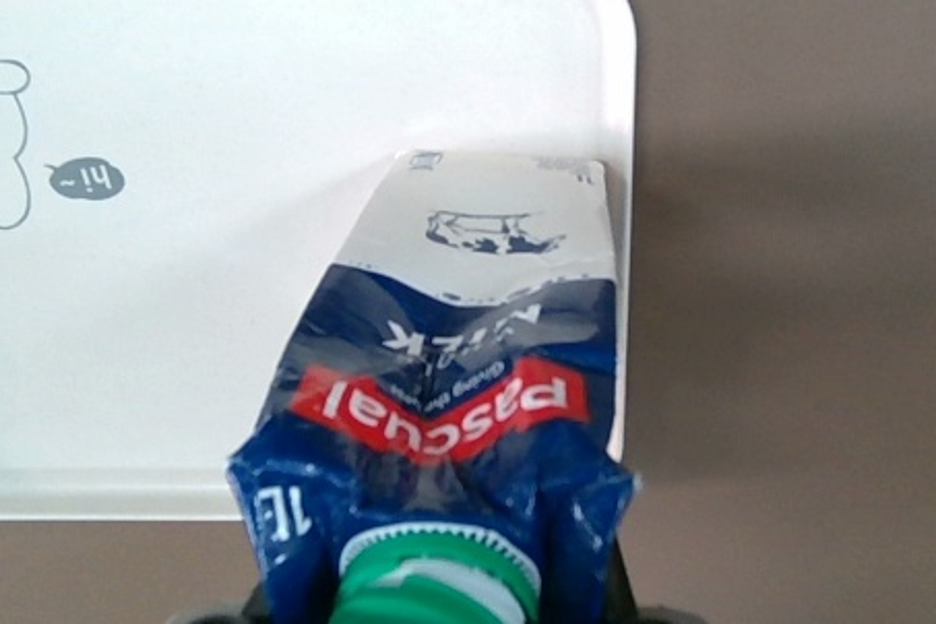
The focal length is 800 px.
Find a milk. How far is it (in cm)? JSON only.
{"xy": [447, 486], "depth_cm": 12.1}
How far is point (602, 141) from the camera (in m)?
0.29
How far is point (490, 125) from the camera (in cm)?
28.9
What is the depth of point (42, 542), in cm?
35.0
